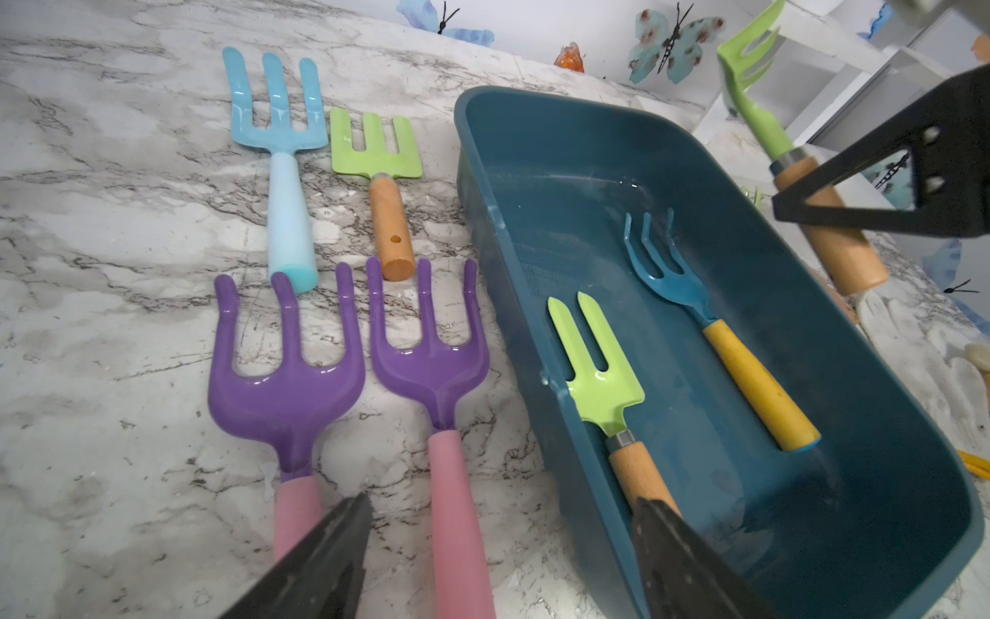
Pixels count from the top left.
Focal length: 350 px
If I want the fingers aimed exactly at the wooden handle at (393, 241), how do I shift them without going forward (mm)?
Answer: left by 69; up by 26
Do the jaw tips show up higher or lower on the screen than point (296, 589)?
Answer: higher
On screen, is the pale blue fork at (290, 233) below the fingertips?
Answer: no
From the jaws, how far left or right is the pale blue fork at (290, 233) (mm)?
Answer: left by 123
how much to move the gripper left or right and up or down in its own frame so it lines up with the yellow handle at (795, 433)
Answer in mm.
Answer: right by 200; down by 84
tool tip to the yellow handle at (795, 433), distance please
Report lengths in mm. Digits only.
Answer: 245
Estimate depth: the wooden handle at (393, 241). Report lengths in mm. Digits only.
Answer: 227
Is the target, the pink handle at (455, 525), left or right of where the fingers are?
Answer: left
